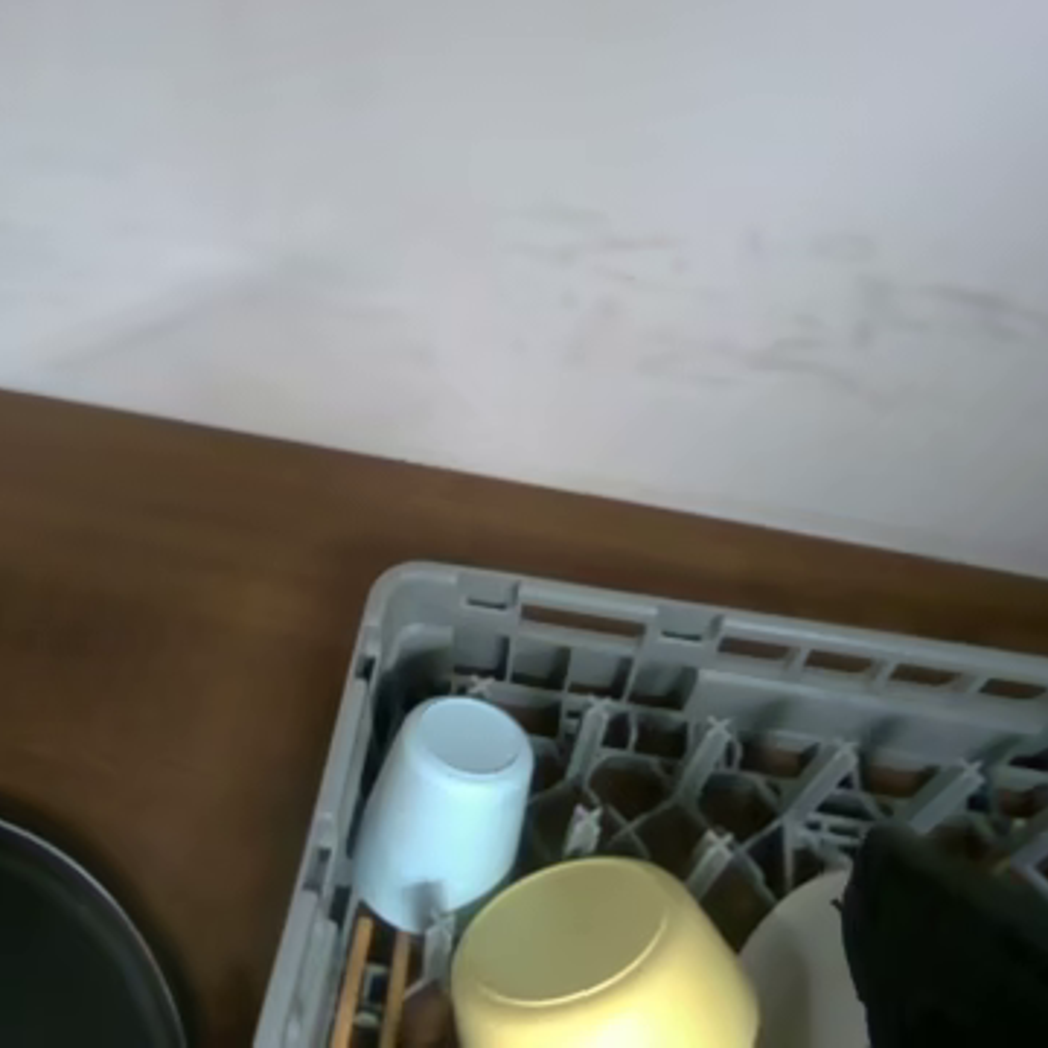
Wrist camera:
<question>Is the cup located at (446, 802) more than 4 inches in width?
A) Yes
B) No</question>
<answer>B</answer>
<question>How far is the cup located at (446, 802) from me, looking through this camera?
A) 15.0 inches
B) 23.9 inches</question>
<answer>A</answer>
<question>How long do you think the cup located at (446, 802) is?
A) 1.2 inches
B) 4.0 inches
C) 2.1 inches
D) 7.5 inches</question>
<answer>B</answer>
